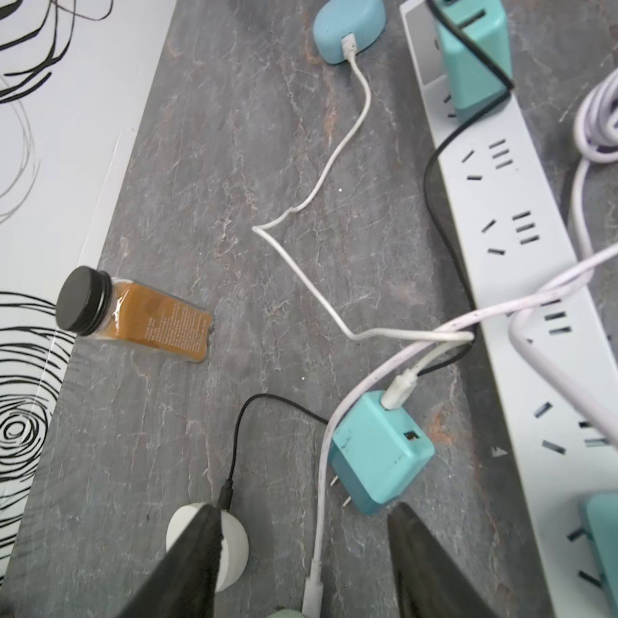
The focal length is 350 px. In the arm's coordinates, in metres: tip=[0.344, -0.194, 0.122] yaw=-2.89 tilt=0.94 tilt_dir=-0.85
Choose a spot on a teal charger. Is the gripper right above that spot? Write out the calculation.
Teal charger: pixel (380, 447)
Going straight down, the gripper lands at: (401, 479)
Offset right in the image ≈ -0.009 m
Offset up in the image ≈ 0.014 m
Image right, in the arm's axes = (cos(yaw), sin(yaw)) = (cos(-2.89), sin(-2.89)) = (-0.969, -0.249)
Image up, in the arm's axes = (-sin(yaw), cos(yaw)) = (0.249, -0.969)
Move = offset right × image right + offset up × image up = -0.009 × (-0.969, -0.249) + 0.014 × (0.249, -0.969) = (0.012, -0.011) m
Goal = tip + move = (0.344, -0.194) + (0.012, -0.011) = (0.356, -0.205) m
Length of the move = √(0.012² + (-0.011)²) = 0.016 m
Lined up (within 0.02 m)? 0.016 < 0.02, so yes
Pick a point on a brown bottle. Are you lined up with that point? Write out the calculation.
Brown bottle: pixel (106, 307)
Going straight down, the gripper lands at: (401, 479)
Offset right in the image ≈ -0.165 m
Offset up in the image ≈ 0.095 m
Image right, in the arm's axes = (cos(yaw), sin(yaw)) = (cos(-2.89), sin(-2.89)) = (-0.969, -0.249)
Image up, in the arm's axes = (-sin(yaw), cos(yaw)) = (0.249, -0.969)
Move = offset right × image right + offset up × image up = -0.165 × (-0.969, -0.249) + 0.095 × (0.249, -0.969) = (0.184, -0.051) m
Goal = tip + move = (0.344, -0.194) + (0.184, -0.051) = (0.528, -0.245) m
Length of the move = √(0.184² + (-0.051)²) = 0.191 m
Lined up (within 0.02 m)? 0.191 ≥ 0.02, so no
